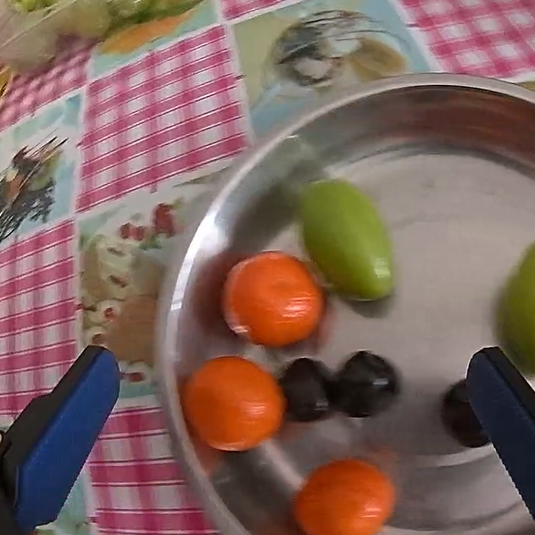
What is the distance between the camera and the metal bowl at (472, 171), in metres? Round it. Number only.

0.20

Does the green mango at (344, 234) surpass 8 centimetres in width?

No

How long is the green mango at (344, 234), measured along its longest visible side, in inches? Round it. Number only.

2

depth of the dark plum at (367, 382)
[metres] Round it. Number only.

0.15

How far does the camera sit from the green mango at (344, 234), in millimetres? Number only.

170

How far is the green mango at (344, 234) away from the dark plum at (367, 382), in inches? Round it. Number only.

2

